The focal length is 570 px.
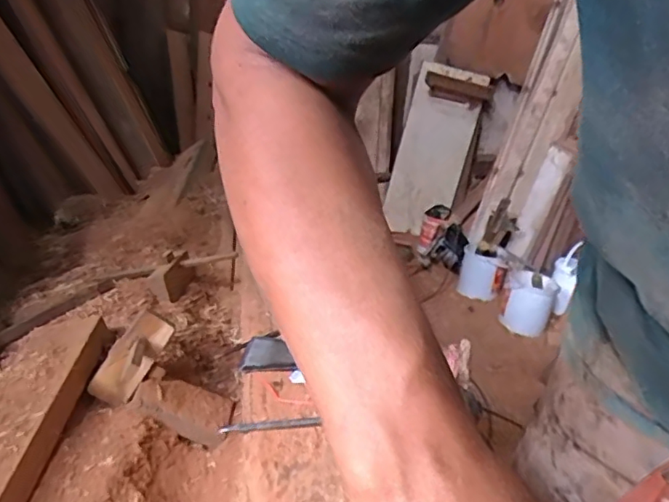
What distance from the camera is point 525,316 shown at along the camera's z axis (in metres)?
2.245

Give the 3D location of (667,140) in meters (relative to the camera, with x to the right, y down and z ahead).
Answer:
(0.138, -0.046, 0.246)

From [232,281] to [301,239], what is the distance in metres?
0.998

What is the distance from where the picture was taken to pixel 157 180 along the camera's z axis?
6.081ft

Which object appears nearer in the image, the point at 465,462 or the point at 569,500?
the point at 465,462

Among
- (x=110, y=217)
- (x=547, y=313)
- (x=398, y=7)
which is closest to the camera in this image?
(x=398, y=7)

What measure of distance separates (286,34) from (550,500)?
0.460 metres

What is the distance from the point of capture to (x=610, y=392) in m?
0.463

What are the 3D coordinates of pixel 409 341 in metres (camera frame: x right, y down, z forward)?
(0.032, 0.039, 0.250)

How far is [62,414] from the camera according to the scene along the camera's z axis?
0.679 m

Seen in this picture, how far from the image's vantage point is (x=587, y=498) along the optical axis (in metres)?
0.486

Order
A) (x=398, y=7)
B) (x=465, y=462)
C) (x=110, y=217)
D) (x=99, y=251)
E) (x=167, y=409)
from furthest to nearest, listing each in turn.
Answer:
(x=110, y=217) > (x=99, y=251) > (x=167, y=409) > (x=398, y=7) > (x=465, y=462)

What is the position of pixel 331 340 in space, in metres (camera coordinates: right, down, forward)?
(-0.002, 0.040, 0.256)

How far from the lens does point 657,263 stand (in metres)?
0.324

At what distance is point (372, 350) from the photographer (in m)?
0.248

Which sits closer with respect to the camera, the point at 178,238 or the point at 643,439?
the point at 643,439

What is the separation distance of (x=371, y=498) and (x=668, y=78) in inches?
7.81

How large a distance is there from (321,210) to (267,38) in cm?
8.8

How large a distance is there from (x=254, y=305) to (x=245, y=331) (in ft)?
0.158

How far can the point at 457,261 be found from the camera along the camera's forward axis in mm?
2610

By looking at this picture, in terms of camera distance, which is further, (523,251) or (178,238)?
(523,251)

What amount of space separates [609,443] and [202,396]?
527 mm

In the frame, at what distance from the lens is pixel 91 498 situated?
0.600m
